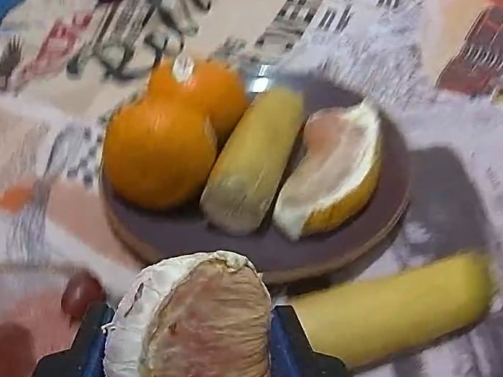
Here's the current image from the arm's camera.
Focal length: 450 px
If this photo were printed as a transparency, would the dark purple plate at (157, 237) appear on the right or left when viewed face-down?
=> Right
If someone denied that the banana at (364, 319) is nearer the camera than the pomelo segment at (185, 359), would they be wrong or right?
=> Right
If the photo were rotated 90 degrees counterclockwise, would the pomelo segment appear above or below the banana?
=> Below
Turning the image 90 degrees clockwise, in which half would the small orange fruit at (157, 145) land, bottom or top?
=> Top
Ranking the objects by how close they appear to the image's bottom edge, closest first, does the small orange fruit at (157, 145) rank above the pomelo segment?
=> No
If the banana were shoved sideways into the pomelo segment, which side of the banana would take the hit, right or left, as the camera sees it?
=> Left
